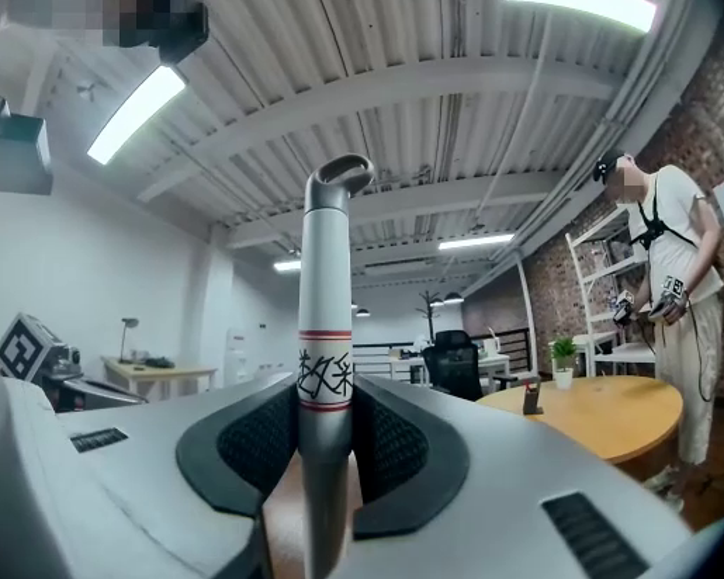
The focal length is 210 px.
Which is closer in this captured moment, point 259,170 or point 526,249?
point 259,170

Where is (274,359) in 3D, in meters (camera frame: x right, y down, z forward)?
(-3.055, 2.574, 7.188)

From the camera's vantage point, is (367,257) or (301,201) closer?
(301,201)

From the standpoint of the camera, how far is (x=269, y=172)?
10.136 feet

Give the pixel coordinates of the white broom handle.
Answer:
[326, 274]

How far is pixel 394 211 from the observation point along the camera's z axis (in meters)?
3.827

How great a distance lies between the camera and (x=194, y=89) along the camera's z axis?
54.15 inches

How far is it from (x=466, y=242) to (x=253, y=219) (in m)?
4.921

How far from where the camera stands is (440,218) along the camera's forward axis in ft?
16.963

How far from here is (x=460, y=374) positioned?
97.67 inches

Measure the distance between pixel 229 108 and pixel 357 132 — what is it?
178.4cm

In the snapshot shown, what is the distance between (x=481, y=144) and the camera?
2837mm

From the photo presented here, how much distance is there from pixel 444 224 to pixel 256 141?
4.886 m

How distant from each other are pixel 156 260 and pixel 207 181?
1866 mm

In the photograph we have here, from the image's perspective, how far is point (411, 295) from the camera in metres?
8.383

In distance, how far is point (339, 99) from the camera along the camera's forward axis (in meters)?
1.671

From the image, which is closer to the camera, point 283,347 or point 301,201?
point 301,201

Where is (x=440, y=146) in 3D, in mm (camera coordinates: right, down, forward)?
(1319, -2193, 2904)
